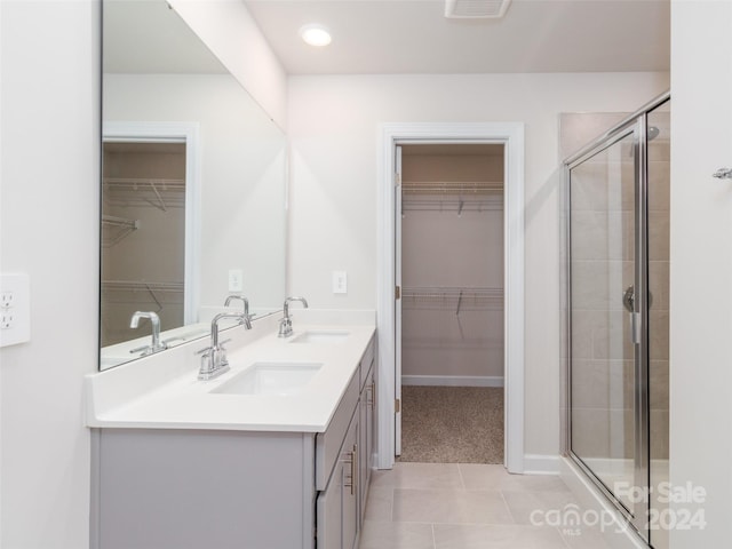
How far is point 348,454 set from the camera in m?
1.35

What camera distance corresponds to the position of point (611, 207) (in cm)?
209

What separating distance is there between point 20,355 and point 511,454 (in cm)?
245

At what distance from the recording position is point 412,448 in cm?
279

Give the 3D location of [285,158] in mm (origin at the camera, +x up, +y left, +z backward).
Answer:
(696, 484, -2506)

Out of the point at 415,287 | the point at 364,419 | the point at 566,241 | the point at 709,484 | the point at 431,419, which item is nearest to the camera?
the point at 709,484

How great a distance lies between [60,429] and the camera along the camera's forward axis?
2.99 feet

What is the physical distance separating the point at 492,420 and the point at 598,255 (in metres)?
1.73

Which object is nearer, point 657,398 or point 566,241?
point 657,398

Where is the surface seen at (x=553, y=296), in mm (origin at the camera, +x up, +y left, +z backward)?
(-133, -1117, -2496)

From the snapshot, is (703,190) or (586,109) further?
(586,109)

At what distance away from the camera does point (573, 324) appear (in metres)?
2.41

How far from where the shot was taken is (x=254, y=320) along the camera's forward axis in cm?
201

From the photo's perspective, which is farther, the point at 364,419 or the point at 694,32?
the point at 364,419

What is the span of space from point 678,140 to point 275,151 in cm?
183

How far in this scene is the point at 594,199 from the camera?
2223mm

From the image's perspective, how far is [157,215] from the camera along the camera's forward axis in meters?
1.26

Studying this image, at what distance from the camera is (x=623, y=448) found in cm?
196

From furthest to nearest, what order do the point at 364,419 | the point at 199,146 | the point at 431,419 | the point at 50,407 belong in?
the point at 431,419 → the point at 364,419 → the point at 199,146 → the point at 50,407

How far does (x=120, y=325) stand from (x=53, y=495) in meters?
0.40

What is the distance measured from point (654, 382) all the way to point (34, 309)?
2189 mm

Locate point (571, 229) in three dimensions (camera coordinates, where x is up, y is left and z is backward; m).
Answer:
(0.26, -1.19, -2.42)

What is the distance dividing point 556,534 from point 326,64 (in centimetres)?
271
